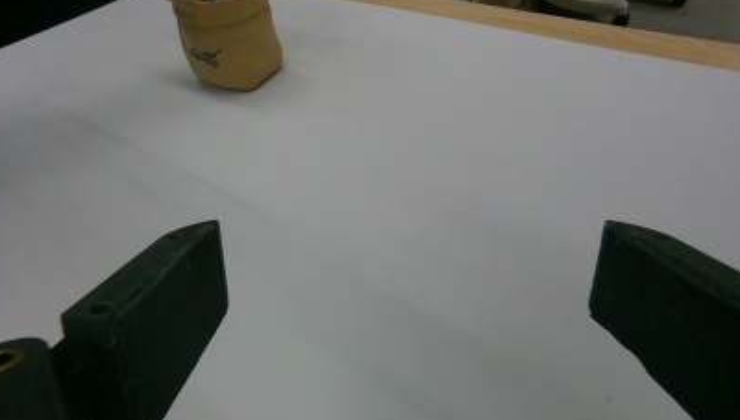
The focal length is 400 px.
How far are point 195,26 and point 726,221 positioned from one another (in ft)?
1.232

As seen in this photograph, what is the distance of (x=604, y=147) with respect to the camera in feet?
0.871

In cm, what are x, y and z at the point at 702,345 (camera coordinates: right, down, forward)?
(5.3, 2.2, 6.4)

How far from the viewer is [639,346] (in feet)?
0.251

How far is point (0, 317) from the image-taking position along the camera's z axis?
21.5 centimetres

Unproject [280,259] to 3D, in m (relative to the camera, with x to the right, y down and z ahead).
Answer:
(-0.050, 0.028, 0.225)

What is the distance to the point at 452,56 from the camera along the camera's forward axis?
362 mm

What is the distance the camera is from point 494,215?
0.768ft

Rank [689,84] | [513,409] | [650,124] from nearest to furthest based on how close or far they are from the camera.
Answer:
[513,409] → [650,124] → [689,84]

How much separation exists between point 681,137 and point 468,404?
0.233 metres

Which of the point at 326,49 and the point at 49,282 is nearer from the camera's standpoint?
the point at 49,282

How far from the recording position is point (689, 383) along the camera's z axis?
0.220 feet

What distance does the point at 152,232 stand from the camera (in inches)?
9.75

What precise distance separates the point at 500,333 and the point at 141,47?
1.509ft

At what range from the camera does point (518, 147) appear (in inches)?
10.74

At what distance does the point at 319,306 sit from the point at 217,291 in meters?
0.122

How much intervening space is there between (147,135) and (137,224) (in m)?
0.100

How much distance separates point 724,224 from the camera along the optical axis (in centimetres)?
21.5

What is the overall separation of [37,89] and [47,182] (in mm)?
161

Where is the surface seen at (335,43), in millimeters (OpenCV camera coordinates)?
(-34, -165, 398)

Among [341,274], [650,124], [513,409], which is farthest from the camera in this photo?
[650,124]

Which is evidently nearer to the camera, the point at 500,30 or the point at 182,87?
the point at 182,87

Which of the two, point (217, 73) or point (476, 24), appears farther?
point (476, 24)
